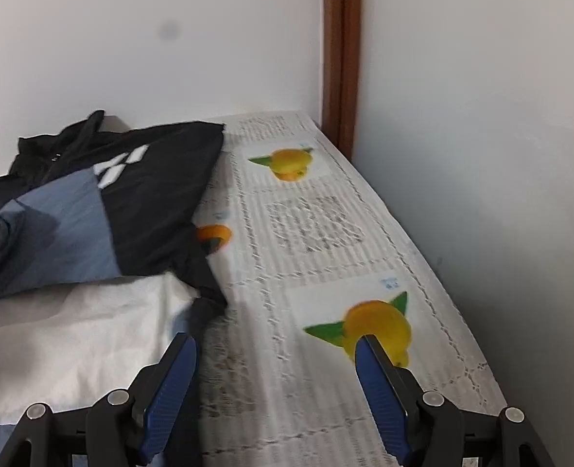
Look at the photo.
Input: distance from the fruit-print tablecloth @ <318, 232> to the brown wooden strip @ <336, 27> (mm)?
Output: 379 mm
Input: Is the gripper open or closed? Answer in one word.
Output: Open
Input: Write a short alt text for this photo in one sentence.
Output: A robot gripper reaches over a patterned tablecloth with a dark garment lying on it.
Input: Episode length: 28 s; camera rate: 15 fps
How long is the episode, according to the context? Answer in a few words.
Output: 28 seconds
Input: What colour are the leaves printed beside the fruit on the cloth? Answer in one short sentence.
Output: The printed leaves are green.
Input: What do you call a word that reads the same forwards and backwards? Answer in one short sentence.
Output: It is called a palindrome.
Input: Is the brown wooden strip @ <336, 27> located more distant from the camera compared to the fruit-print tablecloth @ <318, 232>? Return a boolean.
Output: true
